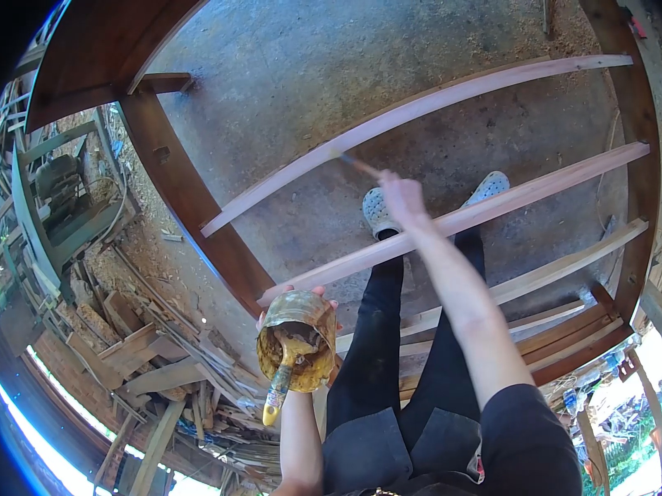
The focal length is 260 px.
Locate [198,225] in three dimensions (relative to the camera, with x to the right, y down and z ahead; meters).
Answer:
(-0.456, -0.078, 0.785)

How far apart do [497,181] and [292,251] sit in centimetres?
94.7

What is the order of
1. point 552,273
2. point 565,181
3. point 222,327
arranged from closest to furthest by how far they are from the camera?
1. point 565,181
2. point 552,273
3. point 222,327

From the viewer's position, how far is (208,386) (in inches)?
87.05

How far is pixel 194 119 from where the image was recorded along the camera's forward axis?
954mm

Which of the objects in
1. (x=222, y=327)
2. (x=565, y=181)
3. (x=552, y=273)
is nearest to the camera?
(x=565, y=181)

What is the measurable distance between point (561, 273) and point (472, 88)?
681mm

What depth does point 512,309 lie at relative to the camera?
1145mm

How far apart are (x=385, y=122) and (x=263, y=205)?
742 millimetres

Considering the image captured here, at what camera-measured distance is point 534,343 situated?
3.110ft

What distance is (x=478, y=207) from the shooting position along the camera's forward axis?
57.9 centimetres

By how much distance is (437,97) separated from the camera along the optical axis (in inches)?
18.02

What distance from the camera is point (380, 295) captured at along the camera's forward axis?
30.19 inches

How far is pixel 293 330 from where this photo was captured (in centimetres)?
37.1

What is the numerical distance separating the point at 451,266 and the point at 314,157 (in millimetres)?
412

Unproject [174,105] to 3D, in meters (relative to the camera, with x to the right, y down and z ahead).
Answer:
(-0.779, -0.692, 0.923)

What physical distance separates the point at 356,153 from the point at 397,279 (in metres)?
0.508

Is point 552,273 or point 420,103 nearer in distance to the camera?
point 420,103

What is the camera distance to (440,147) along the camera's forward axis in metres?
0.838

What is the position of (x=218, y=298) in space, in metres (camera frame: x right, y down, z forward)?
(-0.728, 0.317, 1.498)

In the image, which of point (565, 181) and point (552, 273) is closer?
point (565, 181)

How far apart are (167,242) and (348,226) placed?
44.40 inches
